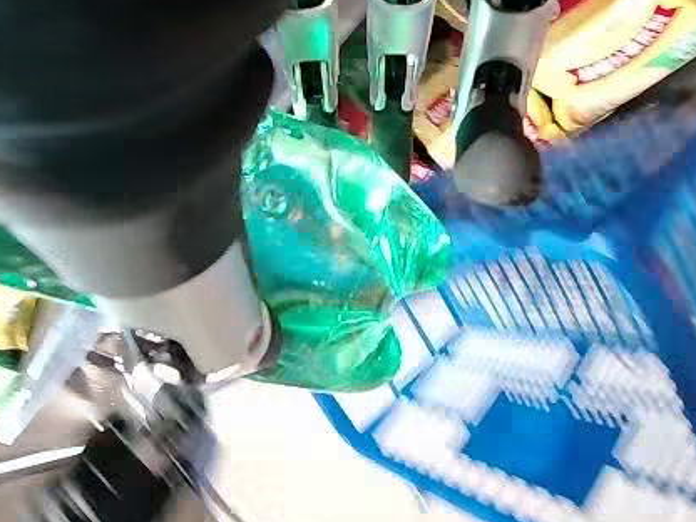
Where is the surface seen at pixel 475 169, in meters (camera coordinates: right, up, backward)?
(0.030, 0.021, -0.125)

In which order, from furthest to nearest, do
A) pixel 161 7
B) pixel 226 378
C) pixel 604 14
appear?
pixel 604 14
pixel 226 378
pixel 161 7

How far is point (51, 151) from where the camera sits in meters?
0.054

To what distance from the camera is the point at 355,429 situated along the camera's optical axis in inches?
22.98

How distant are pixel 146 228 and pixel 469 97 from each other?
0.313ft

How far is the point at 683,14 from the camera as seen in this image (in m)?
0.447

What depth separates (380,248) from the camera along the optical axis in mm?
138

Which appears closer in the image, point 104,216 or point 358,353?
point 104,216

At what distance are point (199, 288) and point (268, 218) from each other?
50 mm

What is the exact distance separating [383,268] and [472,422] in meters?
0.436

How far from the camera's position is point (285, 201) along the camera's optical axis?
0.422 feet

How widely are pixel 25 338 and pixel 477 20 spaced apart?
793 mm

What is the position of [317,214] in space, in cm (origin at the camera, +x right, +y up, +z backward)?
(-0.8, 1.2, -13.1)

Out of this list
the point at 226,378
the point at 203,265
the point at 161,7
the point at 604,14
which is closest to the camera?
the point at 161,7

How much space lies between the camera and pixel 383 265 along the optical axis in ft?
0.456

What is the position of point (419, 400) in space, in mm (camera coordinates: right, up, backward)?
(76, -150, -581)

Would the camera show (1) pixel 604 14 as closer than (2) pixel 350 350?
No

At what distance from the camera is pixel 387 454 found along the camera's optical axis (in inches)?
22.18

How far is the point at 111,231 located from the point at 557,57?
1.703 ft

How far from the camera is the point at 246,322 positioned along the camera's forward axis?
0.319ft

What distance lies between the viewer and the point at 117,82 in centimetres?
5.0
